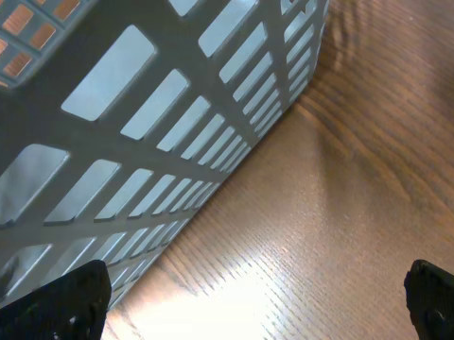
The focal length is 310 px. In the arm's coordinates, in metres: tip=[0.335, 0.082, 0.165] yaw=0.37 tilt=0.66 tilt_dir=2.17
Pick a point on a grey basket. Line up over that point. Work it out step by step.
Grey basket: at (123, 94)
Where the gripper would land: (289, 246)
Error right in the image: about -0.031 m
Error up in the image: about 0.051 m
Image right, in the arm's axes = (cos(yaw), sin(yaw)) = (cos(0.37), sin(0.37)) = (0.932, 0.362)
Image up, in the arm's axes = (-sin(yaw), cos(yaw)) = (-0.362, 0.932)
Move = error right * image right + error up * image up = -0.031 * (0.932, 0.362) + 0.051 * (-0.362, 0.932) = (-0.047, 0.036) m
New position = tip + move = (0.335, 0.082) + (-0.047, 0.036) = (0.288, 0.118) m
Distance to move = sqrt((-0.047)^2 + 0.036^2) = 0.059 m
Lined up already (within 0.02 m)? 0.059 >= 0.02, so no
